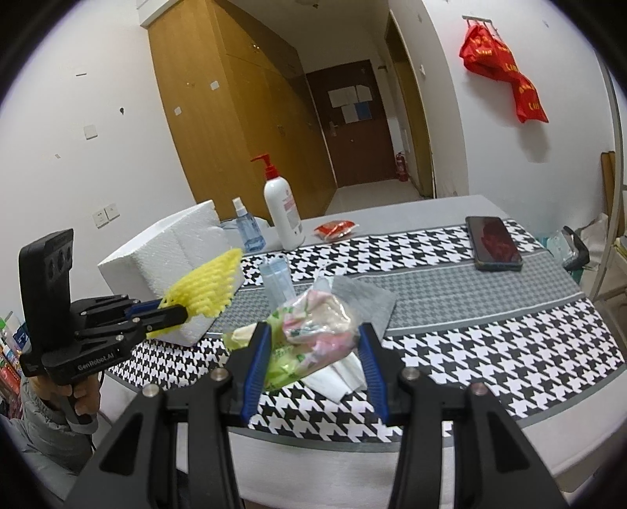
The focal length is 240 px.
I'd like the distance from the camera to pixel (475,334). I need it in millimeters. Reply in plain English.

The estimated depth of pixel (475,334) from the camera is 201 mm.

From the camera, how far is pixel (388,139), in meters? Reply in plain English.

The z-distance from the camera to pixel (388,139) is 3.290 m.

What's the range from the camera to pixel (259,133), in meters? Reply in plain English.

Pixel (259,133) sits 1.522 m from the camera.

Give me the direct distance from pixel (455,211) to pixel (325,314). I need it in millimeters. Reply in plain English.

The segment joining pixel (455,211) and pixel (325,314) has a length of 475 mm.

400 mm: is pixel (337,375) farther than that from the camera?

No

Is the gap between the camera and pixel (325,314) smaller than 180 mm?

Yes

